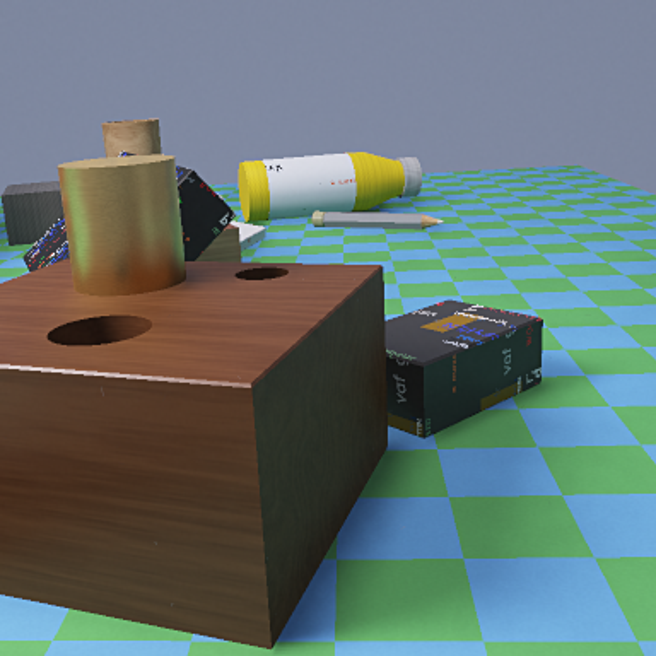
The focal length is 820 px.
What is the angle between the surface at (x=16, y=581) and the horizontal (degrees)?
90 deg
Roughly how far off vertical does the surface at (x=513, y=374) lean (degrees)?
0 deg
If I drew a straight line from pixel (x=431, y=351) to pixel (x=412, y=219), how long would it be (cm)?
31.3 centimeters
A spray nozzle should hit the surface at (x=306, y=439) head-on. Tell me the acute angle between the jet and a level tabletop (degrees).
0 deg
